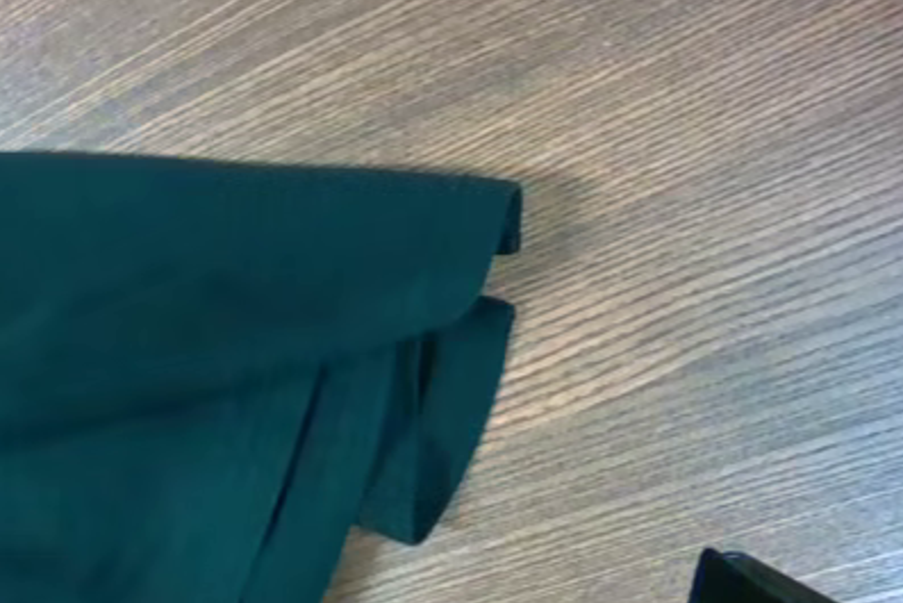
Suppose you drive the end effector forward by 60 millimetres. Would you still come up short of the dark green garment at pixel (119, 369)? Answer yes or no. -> yes
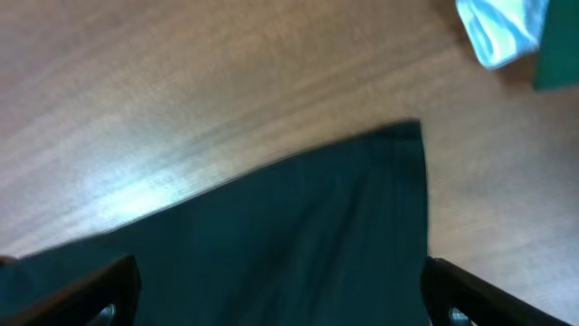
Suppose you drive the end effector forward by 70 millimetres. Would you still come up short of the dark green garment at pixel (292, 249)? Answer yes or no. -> yes
